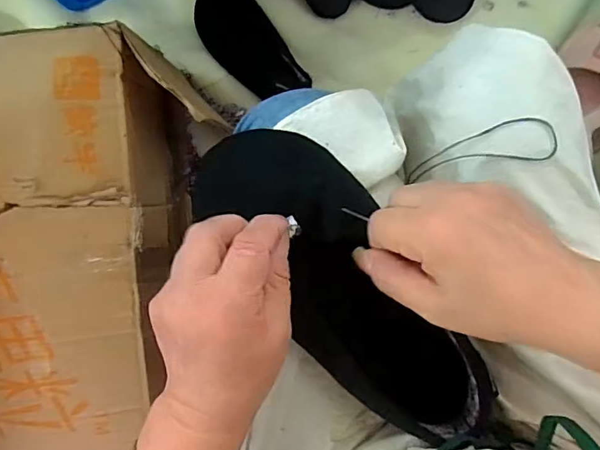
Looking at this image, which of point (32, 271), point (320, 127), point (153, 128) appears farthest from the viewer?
point (153, 128)

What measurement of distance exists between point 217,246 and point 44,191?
336 mm

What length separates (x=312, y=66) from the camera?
2.563 feet

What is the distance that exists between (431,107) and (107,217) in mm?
353

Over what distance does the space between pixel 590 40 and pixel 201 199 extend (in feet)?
2.383

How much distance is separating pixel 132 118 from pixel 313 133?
293 millimetres

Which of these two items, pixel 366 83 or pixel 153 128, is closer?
pixel 153 128

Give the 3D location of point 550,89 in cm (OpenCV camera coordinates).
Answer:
(18.1, -9.8, 36.3)

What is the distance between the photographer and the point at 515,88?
14.22 inches

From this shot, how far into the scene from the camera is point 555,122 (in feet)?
1.182

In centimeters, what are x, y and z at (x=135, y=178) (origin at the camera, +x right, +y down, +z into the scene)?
(-19.0, -5.4, 55.5)

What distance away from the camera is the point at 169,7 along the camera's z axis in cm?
78.4

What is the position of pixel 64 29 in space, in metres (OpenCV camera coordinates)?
(-0.255, -0.212, 0.509)

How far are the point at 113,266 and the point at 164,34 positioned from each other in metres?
0.436

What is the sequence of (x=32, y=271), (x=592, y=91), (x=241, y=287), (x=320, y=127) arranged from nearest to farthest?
(x=241, y=287) < (x=320, y=127) < (x=32, y=271) < (x=592, y=91)

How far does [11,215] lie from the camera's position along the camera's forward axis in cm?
50.8

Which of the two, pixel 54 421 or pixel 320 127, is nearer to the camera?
pixel 320 127

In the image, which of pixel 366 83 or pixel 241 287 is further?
pixel 366 83

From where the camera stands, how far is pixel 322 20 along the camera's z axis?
78.2 cm

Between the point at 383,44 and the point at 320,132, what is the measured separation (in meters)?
0.489

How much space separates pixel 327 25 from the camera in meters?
0.784

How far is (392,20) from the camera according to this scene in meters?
0.782

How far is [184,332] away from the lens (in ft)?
0.837
